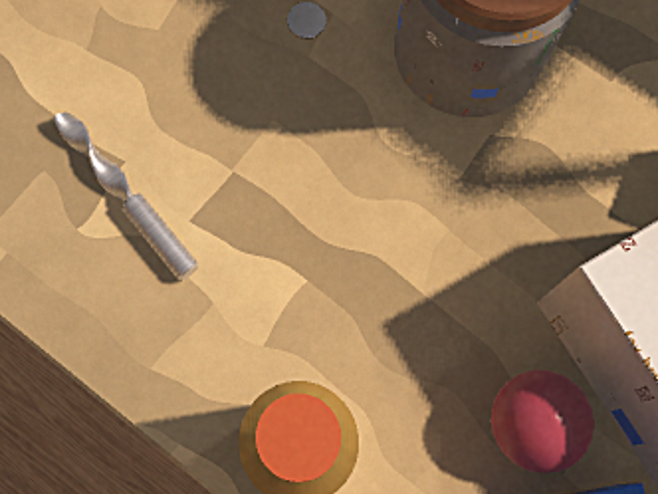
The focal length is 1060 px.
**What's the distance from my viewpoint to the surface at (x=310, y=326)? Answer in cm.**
49.0 cm.

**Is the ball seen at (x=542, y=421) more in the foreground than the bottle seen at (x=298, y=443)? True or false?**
False.

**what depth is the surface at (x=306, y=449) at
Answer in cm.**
37.4 cm.

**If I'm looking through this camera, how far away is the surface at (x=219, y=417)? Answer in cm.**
47.9 cm.

